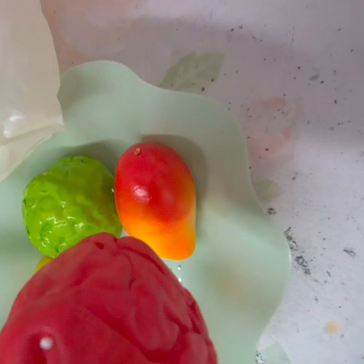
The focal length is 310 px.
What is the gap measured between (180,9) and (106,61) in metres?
0.080

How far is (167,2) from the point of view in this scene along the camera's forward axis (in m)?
0.240

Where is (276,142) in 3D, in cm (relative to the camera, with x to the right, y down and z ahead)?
(5.7, -2.2, 23.3)

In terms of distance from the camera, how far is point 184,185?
0.615 feet

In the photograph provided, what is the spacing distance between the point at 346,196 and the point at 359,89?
0.058 m

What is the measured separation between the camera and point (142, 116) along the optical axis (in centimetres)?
19.0

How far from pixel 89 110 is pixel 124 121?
0.023 metres

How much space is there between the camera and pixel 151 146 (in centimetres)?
18.6

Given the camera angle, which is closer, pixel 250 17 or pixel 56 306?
pixel 56 306

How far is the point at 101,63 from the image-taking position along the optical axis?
7.32 inches

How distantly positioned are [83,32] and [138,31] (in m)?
0.045

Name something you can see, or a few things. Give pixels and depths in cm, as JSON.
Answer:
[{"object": "green dish", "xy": [244, 226], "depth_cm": 18.4}, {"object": "red apple", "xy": [100, 361], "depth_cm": 5.8}]

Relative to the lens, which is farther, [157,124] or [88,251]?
[157,124]

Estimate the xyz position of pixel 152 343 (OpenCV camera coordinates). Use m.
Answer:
(-0.006, 0.033, 0.066)

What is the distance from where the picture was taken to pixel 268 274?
0.591 feet

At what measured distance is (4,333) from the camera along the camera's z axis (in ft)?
0.193

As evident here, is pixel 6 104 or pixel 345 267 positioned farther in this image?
pixel 345 267

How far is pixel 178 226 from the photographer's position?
0.630ft
